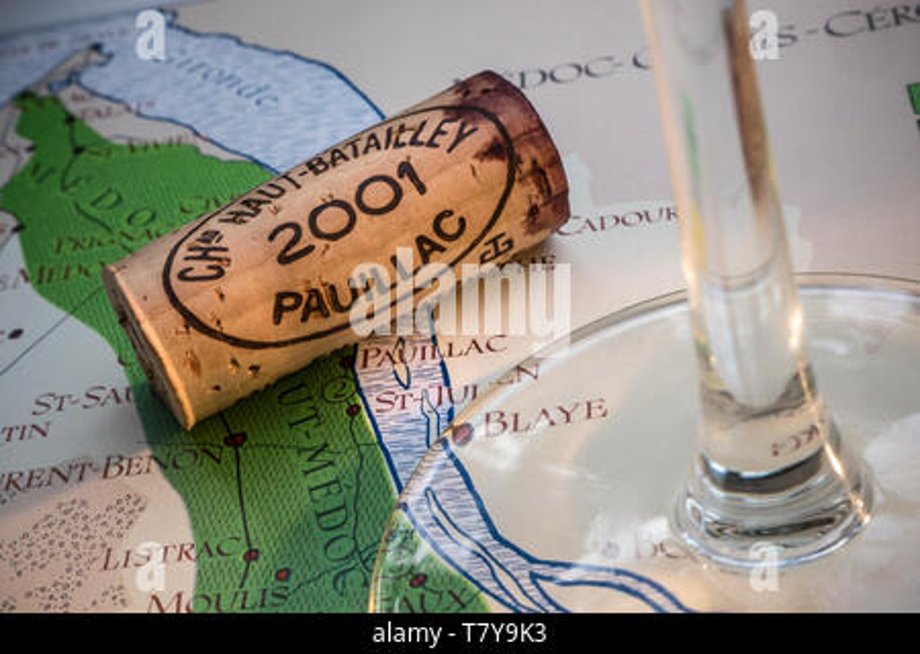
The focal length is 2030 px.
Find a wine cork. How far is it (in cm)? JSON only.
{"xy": [328, 231], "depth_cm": 23.7}
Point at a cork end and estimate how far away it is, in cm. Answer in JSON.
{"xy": [144, 346], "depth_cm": 23.4}
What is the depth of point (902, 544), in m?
0.189
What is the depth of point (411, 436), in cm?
23.3
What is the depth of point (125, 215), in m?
0.287
